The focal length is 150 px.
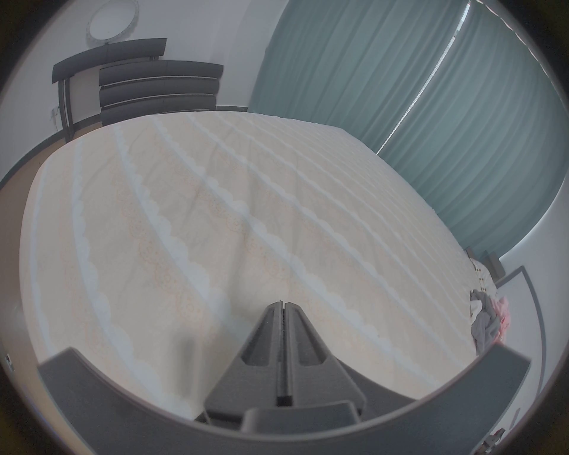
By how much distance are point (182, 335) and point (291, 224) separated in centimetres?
15.2

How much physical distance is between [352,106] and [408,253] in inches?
57.38

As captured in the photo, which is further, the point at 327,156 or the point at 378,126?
the point at 378,126

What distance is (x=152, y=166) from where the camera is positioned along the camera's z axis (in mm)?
156

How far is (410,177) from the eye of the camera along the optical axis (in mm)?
1056

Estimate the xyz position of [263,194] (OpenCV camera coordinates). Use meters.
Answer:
(-0.027, -0.043, 0.199)

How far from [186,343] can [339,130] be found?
1.137m

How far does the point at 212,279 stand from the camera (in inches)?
4.49

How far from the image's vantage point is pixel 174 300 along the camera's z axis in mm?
93

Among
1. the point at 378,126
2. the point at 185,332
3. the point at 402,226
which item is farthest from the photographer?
the point at 378,126

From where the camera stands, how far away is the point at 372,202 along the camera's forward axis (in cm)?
32.6

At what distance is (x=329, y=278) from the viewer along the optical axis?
6.24 inches

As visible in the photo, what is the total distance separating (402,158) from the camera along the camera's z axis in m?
1.033

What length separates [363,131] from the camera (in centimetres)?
114.7

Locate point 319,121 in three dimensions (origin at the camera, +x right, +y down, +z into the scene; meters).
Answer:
(0.361, -1.082, 1.363)

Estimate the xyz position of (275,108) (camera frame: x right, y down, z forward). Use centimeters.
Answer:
(-9.9, -143.3, 157.3)

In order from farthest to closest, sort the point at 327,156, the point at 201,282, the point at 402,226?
the point at 327,156, the point at 402,226, the point at 201,282

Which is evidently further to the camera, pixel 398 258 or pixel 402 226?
pixel 402 226

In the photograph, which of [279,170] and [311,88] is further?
[311,88]

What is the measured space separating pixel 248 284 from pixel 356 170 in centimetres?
45.4

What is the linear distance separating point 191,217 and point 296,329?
0.443 ft

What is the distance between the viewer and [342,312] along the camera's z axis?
0.139 meters

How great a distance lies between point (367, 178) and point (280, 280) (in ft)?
1.456
